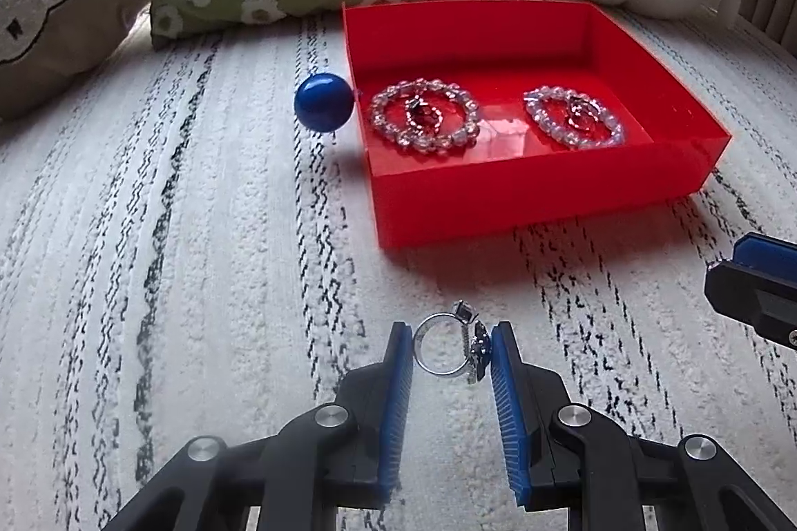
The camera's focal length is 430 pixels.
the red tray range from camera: 18.6 cm
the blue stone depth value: 11.8 cm
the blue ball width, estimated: 3.3 cm
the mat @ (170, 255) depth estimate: 19.4 cm
